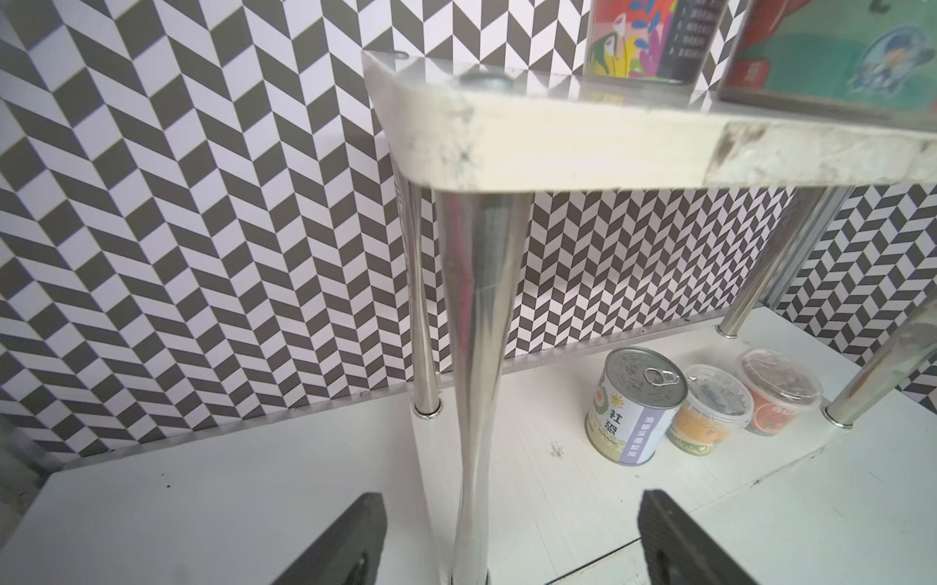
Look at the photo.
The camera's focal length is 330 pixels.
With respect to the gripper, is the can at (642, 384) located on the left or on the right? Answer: right
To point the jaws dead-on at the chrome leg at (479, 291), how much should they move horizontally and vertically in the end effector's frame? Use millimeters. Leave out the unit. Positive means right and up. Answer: (-4, 53)
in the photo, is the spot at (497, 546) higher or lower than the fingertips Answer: lower
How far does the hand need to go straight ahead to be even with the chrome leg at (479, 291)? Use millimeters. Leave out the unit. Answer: 18
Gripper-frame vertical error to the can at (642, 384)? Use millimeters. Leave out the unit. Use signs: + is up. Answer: -98
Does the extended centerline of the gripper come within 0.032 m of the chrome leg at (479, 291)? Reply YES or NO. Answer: NO
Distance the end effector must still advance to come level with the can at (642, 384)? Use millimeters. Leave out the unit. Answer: 173
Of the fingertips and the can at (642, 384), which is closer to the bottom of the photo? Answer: the fingertips
